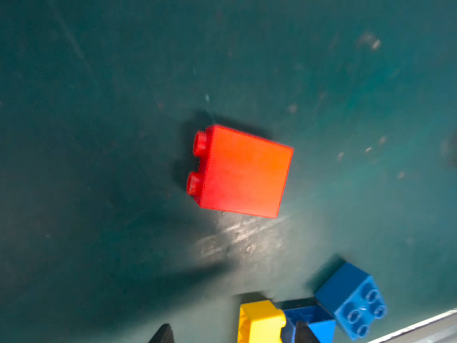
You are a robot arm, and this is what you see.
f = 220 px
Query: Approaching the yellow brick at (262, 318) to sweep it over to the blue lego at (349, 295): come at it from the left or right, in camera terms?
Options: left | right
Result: left
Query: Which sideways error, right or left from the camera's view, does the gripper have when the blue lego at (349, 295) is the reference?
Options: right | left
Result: left
